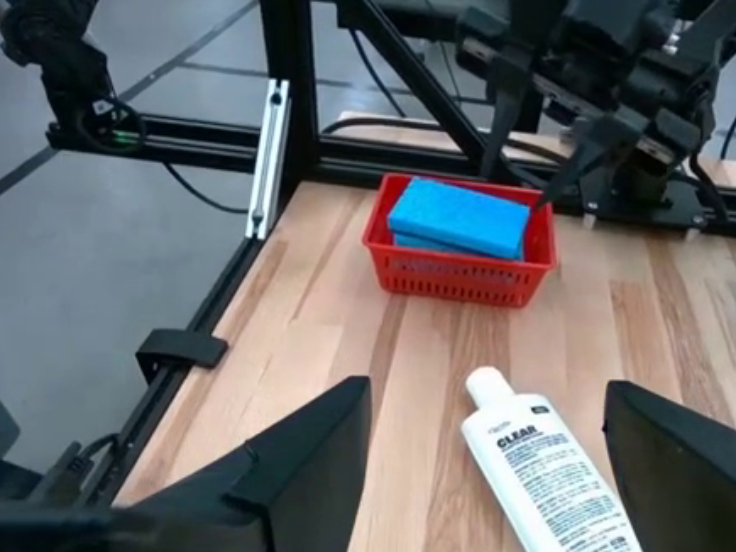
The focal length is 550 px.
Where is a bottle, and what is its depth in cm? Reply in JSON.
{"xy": [559, 500], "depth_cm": 31.0}
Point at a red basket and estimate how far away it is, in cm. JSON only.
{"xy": [464, 278], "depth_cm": 44.9}
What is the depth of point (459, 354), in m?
0.43
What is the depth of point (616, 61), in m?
0.36
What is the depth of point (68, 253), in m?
1.77
